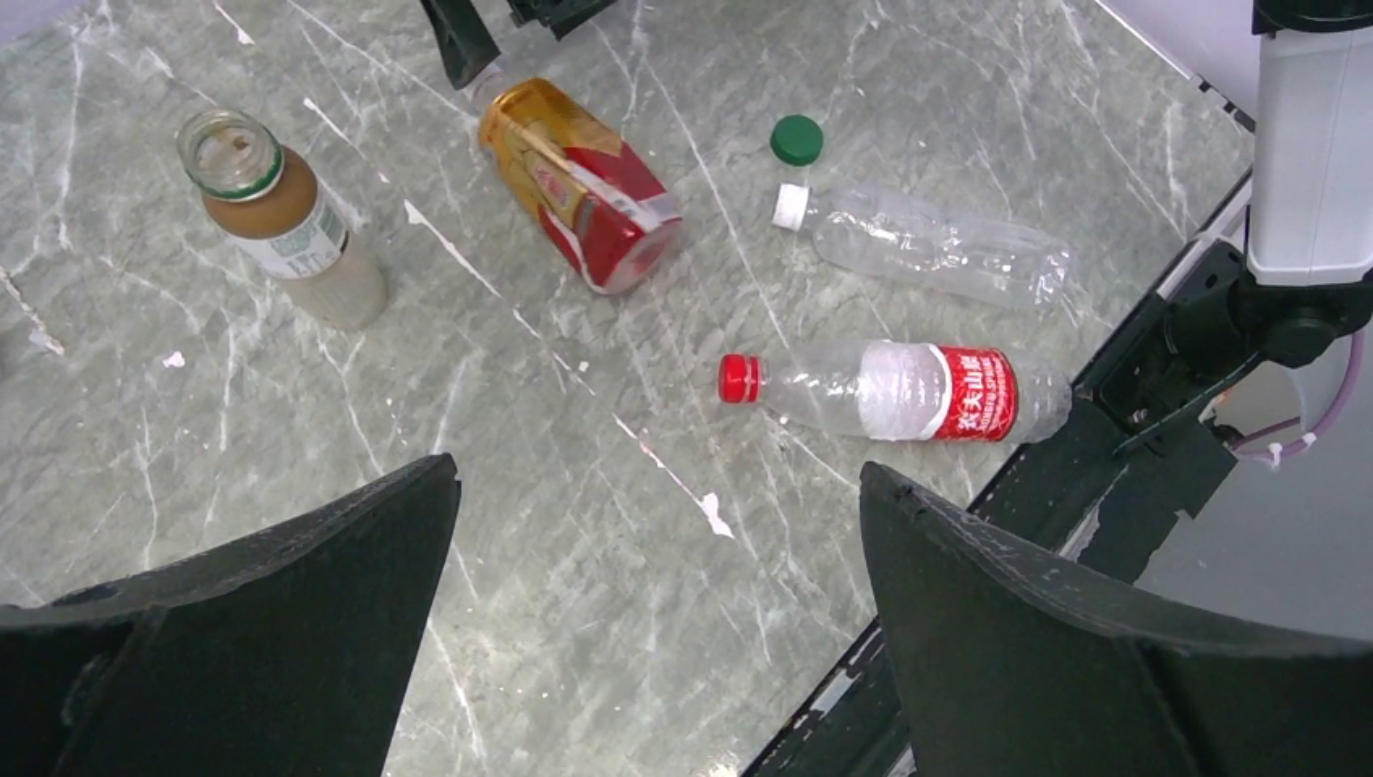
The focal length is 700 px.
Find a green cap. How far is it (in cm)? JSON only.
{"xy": [799, 138], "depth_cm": 54.4}
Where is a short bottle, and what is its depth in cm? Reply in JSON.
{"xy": [988, 259], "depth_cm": 48.4}
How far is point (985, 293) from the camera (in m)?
0.503
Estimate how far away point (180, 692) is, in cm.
6.9
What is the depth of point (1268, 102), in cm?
32.5
